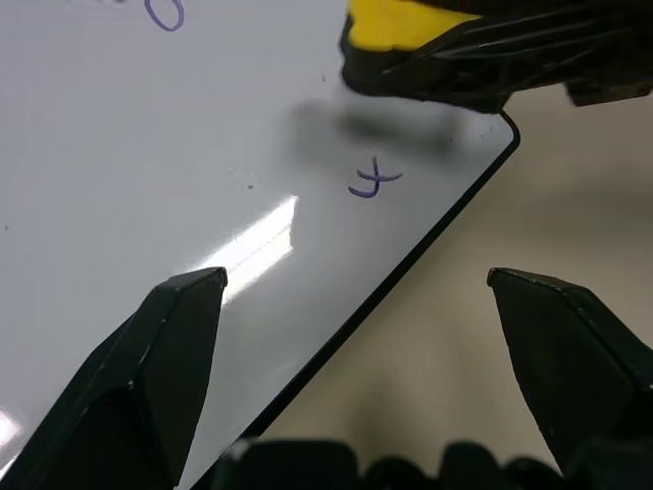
distance from camera to the spot at pixel (x=421, y=176), in inches? 6.6 inches
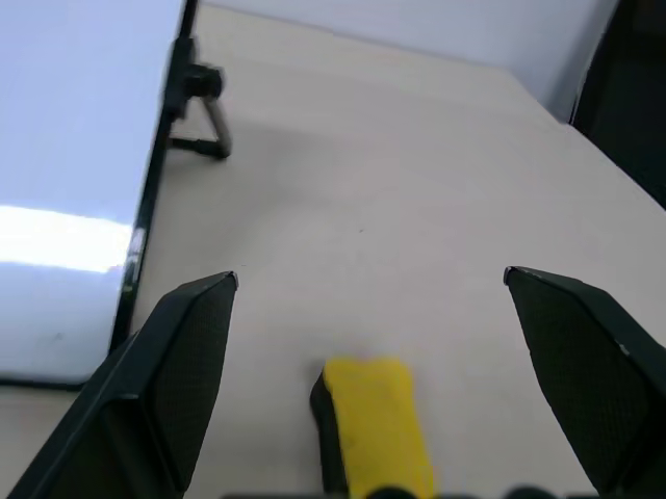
distance from camera to the spot at pixel (x=161, y=445), in inches? 2.5 inches
